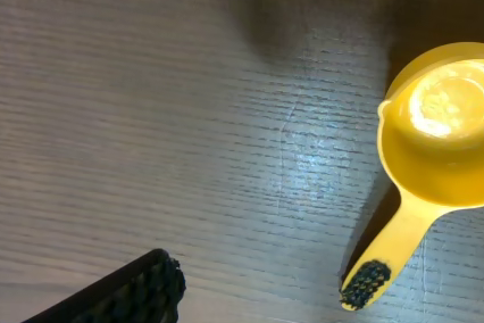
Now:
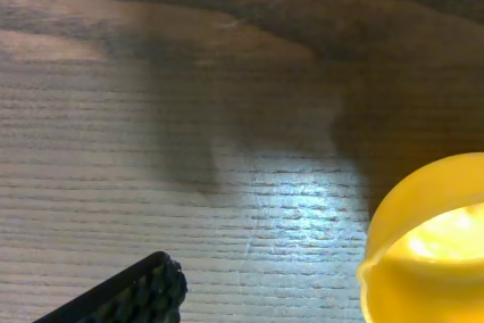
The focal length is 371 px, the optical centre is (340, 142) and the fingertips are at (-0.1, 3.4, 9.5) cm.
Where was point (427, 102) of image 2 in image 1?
[439, 10]
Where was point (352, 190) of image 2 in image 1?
[375, 72]
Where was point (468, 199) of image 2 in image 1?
[457, 57]
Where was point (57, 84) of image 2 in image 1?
out of view
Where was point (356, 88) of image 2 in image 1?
out of view
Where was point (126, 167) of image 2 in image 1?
[212, 36]
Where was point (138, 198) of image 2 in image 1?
[216, 62]
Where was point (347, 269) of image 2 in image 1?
[363, 136]
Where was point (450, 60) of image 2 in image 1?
out of view
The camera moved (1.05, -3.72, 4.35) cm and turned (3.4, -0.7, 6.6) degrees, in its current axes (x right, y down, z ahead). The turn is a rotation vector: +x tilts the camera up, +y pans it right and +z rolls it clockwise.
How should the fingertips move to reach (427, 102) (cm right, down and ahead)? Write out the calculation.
Same point in image 1: (439, 10)
Lens distortion: small
Without the rotation = (439, 10) rotated by (-3.4, 0.7, -6.6) degrees = (428, 23)
Disparity in y = 23 - 102 = -79 px
Pixels from centre = 23 - 142 = -119 px
Depth = (focal length * move down - pixels from centre * move ahead) / disparity = (371 * (-3.72) - (-119) * 4.35) / (-79) = (-1380.12 - (-517.65)) / (-79) = -862.47 / (-79) = 10.9 cm
Right of the camera = (x - centre x) * depth / focal length = (427 - 340) * 10.9 / 371 = 2.6 cm
Down from the camera = (y - centre y) * depth / focal length = (102 - 142) * 10.9 / 371 = -1.2 cm
Offset = (right, down, depth) - fingertips = (2.6, -1.2, 10.9) - (-0.1, 3.4, 9.5) = (2.7, -4.6, 1.4) cm
If I closed now, would that point be between the fingertips? no
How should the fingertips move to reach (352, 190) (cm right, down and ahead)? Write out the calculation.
Same point in image 1: (375, 72)
Lens distortion: small
Without the rotation = (375, 72) rotated by (-3.4, 0.7, -6.6) degrees = (372, 91)
Disparity in y = 91 - 190 = -99 px
Pixels from centre = 91 - 142 = -51 px
Depth = (focal length * move down - pixels from centre * move ahead) / disparity = (371 * (-3.72) - (-51) * 4.35) / (-99) = (-1380.12 - (-221.85)) / (-99) = -1158.27 / (-99) = 11.7 cm
Right of the camera = (x - centre x) * depth / focal length = (352 - 340) * 11.7 / 371 = 0.4 cm
Down from the camera = (y - centre y) * depth / focal length = (190 - 142) * 11.7 / 371 = 1.5 cm
Offset = (right, down, depth) - fingertips = (0.4, 1.5, 11.7) - (-0.1, 3.4, 9.5) = (0.5, -1.9, 2.2) cm
If I closed now, would that point be between the fingertips? no
